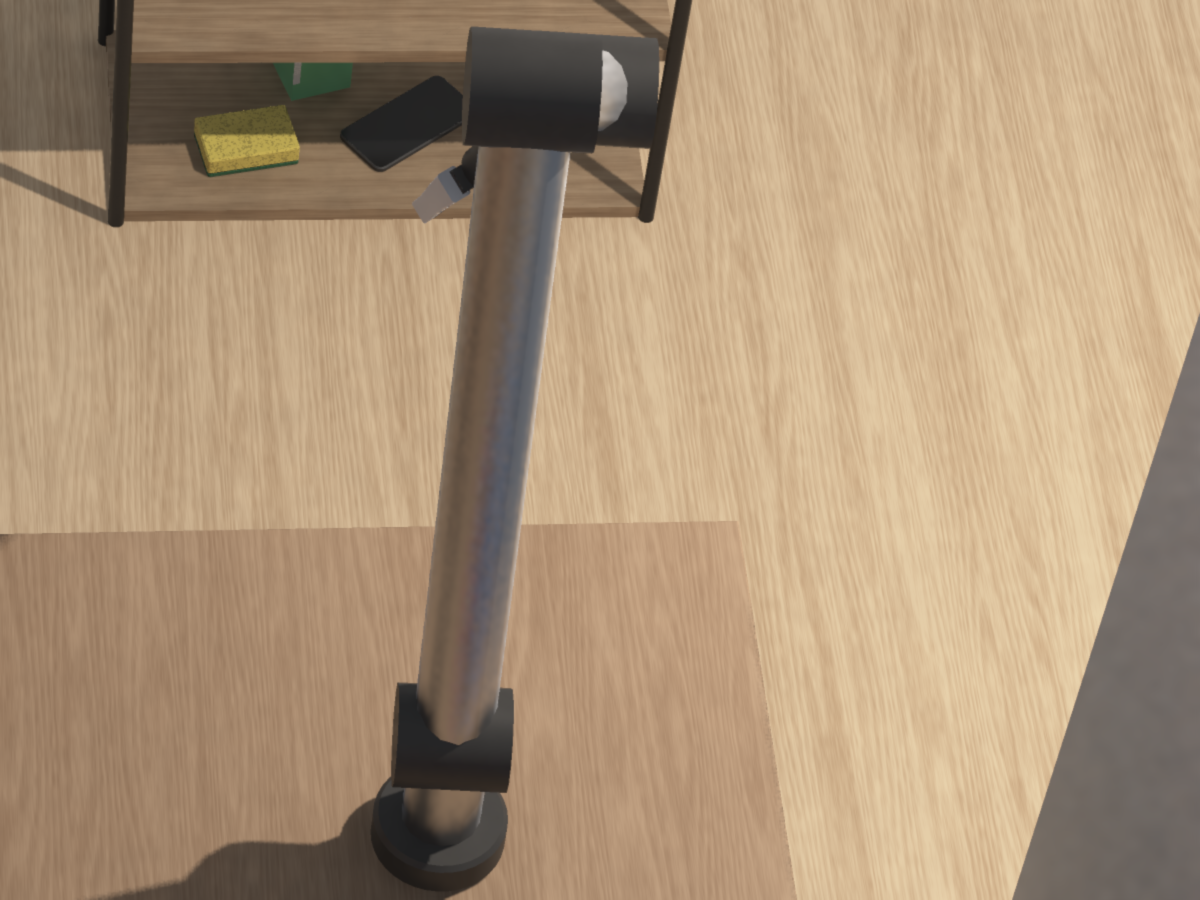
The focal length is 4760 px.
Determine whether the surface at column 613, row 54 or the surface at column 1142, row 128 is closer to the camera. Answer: The surface at column 613, row 54.
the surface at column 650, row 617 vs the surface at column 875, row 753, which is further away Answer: The surface at column 875, row 753.
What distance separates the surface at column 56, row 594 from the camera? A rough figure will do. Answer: 394 cm.
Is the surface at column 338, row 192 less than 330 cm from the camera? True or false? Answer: False.
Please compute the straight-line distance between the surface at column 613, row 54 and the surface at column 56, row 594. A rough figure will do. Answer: 76 cm.
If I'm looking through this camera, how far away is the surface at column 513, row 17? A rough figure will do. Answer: 522 cm.
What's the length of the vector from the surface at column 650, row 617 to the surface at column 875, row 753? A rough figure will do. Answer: 105 cm.
